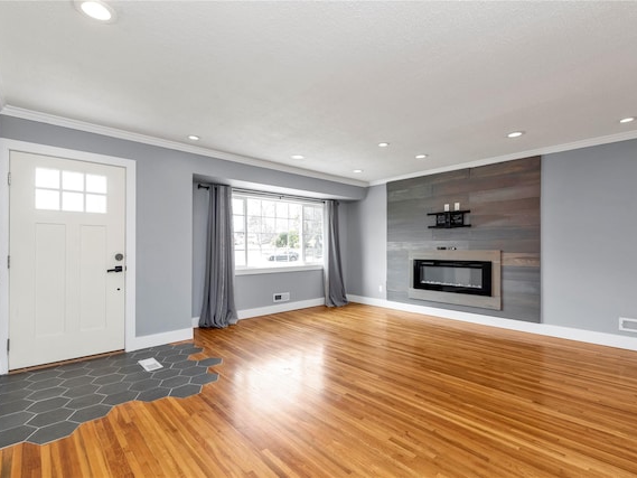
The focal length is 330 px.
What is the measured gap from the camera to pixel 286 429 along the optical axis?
2232 mm

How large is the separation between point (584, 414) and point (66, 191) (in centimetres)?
504

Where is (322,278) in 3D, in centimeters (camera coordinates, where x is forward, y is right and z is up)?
(678, 10, -81)

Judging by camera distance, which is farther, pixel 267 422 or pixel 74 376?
pixel 74 376

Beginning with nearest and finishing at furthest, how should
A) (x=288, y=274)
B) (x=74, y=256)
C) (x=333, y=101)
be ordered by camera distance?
(x=333, y=101) < (x=74, y=256) < (x=288, y=274)

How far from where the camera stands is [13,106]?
10.3ft

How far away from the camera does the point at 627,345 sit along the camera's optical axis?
12.4 ft

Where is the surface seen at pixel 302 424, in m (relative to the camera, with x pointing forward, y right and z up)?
(2.28, -0.11, -1.29)

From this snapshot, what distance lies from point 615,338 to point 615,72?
10.4ft

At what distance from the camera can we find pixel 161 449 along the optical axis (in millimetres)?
2027

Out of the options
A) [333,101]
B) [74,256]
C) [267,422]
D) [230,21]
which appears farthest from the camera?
[74,256]

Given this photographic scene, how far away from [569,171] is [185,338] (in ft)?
17.9

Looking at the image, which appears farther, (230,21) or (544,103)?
(544,103)

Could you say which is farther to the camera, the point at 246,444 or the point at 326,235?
the point at 326,235

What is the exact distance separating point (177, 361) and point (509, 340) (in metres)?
4.03

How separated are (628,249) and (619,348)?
118 centimetres

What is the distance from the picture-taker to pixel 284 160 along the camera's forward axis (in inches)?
196

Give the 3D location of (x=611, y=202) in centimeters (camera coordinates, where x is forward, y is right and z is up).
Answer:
(393, 358, 45)

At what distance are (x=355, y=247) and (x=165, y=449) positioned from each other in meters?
5.43

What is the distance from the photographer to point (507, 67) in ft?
7.70

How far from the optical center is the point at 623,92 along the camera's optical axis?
2.71 meters

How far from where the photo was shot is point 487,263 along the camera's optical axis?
499cm

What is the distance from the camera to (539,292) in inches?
177
